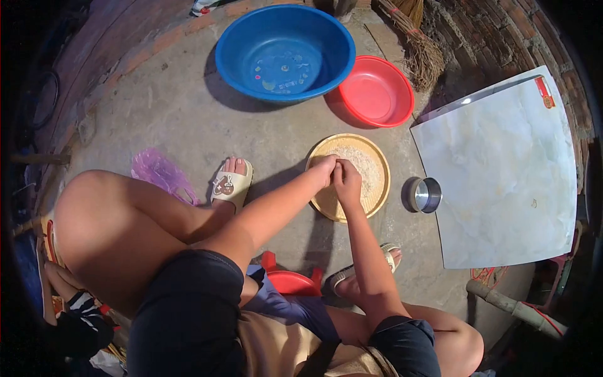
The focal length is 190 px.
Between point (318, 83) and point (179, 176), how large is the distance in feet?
1.82

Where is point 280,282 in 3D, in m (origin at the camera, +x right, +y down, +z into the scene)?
(-0.065, 0.239, 0.444)

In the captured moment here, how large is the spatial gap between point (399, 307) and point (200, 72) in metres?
0.88

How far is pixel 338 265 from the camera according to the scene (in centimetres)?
58.3

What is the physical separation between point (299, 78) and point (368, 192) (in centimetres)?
43.9

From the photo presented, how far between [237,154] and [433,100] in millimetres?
766

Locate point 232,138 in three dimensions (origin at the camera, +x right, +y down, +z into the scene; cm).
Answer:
(-22.8, -15.1, 56.0)

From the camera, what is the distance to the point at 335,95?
0.59 m

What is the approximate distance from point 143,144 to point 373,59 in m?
0.88

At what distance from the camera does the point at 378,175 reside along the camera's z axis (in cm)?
58.9

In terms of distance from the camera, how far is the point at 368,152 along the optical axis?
0.60 metres

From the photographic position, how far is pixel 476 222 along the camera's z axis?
1.540 feet

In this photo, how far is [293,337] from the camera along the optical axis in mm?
182

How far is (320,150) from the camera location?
0.57 meters

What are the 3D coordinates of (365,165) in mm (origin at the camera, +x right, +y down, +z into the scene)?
(182, -67, 569)

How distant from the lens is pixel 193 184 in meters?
0.55

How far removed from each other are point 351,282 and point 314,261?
0.14 metres

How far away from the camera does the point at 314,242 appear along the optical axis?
1.910 feet
